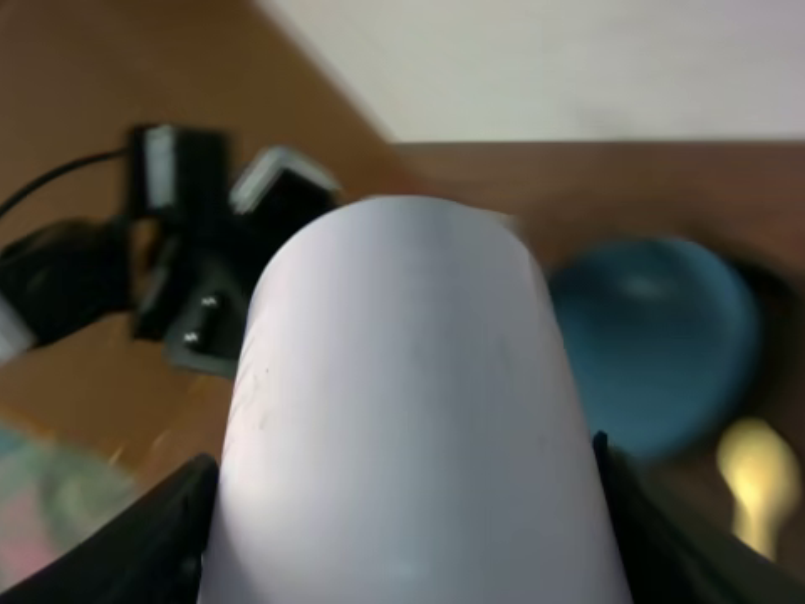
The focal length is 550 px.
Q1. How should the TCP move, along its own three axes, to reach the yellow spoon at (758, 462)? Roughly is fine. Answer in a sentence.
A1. In the end effector's own frame, reaching the yellow spoon at (758, 462) takes a move of 22 cm to the right, 16 cm down and 19 cm forward.

